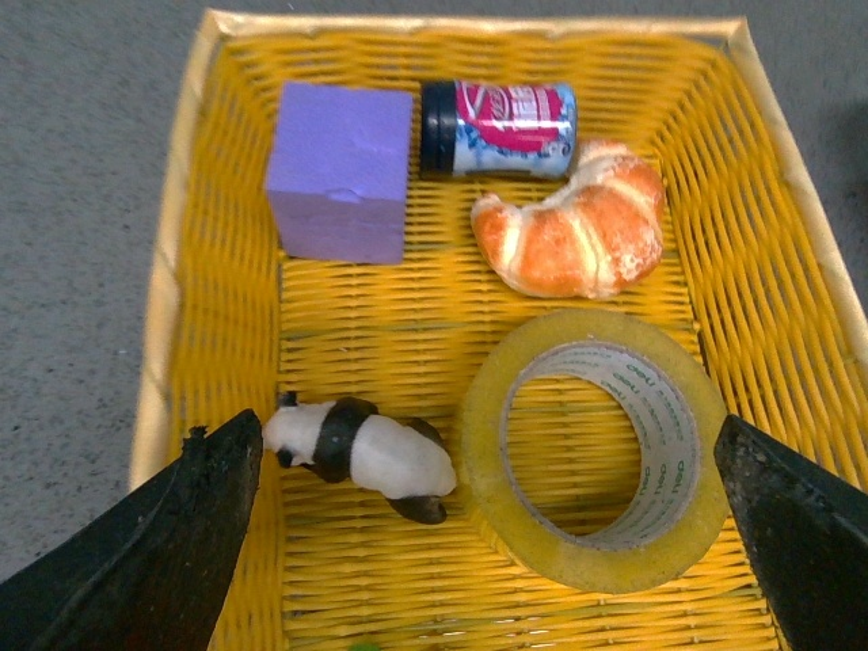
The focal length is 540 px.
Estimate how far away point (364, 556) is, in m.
0.231
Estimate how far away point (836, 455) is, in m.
0.225
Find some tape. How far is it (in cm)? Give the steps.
Location: (673, 518)
Edges: (593, 311), (593, 590)
Span in the image = 590 − 311 = 279 px
True span ≈ 10.8 cm
Distance from the camera = focal length × true span ÷ span in the image = 540 × 10.8 ÷ 279 = 20.9 cm
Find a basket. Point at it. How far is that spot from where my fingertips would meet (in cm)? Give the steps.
Where the fingertips would meet: pixel (488, 432), depth ≈ 10.2 cm
Basket: pixel (749, 288), depth ≈ 26.4 cm
Ahead = object depth − fingertip depth = 26.4 − 10.2 = 16.2 cm
Right of the fingertips ≈ 14.5 cm
Down from the fingertips ≈ -4.1 cm
Distance = √(ahead² + right² + down²) = √(16.2² + 14.5² + (-4.1)²) = 22.1 cm
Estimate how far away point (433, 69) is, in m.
0.280
